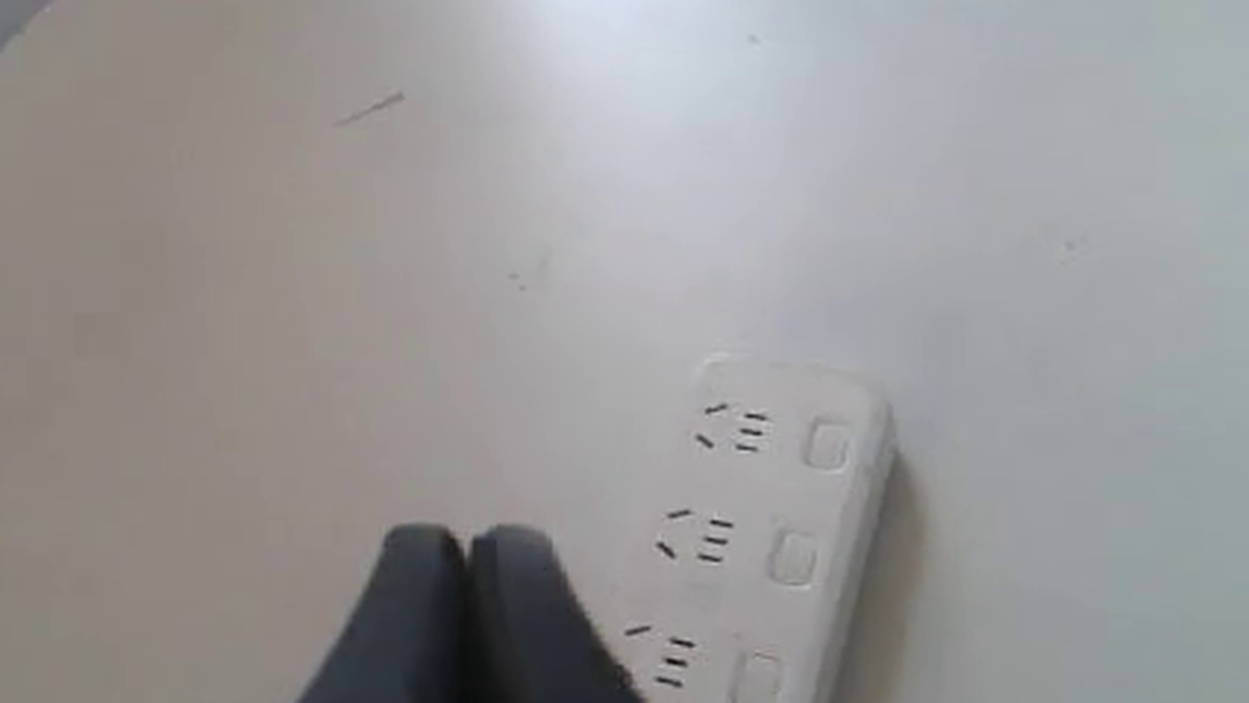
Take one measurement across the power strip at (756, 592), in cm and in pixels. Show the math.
Actual span ≈ 7.0 cm
Opposite edges: (628, 559), (847, 617)
Span in pixels = sqrt((847 - 628)^2 + (617 - 559)^2) = 227 px
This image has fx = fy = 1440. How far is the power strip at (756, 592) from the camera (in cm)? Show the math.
Depth = focal length * actual span / span in pixels = 1440 * 7.0 / 227 = 44.4 cm
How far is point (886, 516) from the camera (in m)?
0.467
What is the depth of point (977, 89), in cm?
57.7
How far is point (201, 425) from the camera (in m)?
0.575
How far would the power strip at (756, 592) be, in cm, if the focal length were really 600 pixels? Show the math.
Depth = focal length * actual span / span in pixels = 600 * 7.0 / 227 = 18.5 cm
